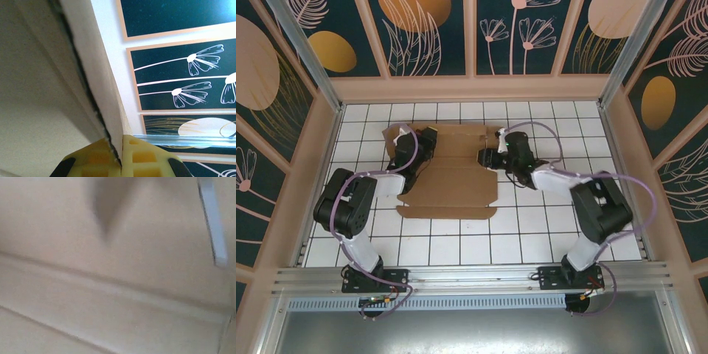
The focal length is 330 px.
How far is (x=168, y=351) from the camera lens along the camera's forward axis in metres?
0.214

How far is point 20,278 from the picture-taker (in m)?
0.294

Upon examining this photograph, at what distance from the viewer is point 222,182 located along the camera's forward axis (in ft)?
0.462

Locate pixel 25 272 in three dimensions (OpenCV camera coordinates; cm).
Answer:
(-8.6, 0.7, 29.4)

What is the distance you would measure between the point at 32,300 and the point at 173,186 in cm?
17.2

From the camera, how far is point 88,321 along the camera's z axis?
0.245m

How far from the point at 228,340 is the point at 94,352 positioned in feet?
0.289

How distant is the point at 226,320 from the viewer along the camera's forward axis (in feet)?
0.681

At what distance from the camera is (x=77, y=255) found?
0.247 metres

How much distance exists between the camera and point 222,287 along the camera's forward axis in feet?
0.661

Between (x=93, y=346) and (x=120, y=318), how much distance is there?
2.9 centimetres

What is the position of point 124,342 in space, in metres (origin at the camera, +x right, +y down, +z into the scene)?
(0.004, 0.052, 0.228)

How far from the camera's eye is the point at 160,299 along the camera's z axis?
0.230m

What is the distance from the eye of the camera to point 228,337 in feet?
0.666

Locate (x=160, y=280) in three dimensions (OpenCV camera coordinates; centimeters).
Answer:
(2.7, 1.0, 22.5)
